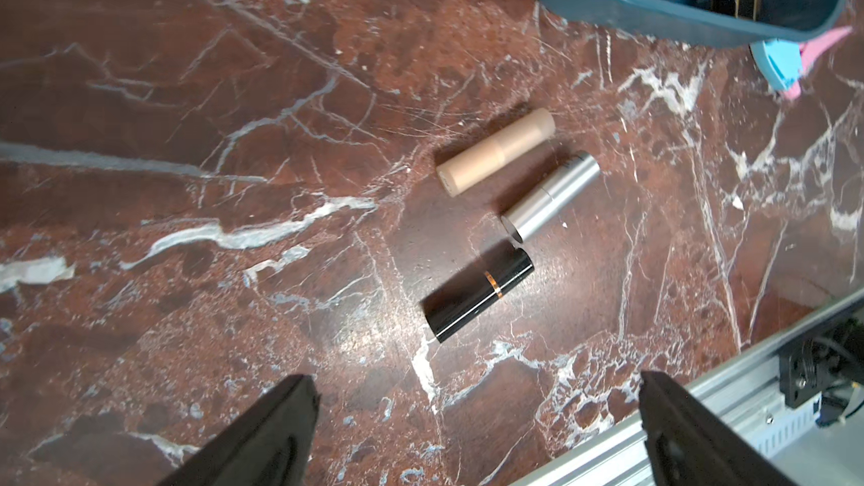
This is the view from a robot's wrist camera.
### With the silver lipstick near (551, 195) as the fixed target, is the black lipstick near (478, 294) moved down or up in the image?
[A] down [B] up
B

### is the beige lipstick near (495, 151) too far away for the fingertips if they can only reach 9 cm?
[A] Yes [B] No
A

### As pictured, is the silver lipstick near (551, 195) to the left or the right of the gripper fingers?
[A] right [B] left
A

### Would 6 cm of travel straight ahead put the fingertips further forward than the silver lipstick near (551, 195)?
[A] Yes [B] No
B

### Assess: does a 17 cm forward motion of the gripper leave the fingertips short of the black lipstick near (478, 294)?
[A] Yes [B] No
B

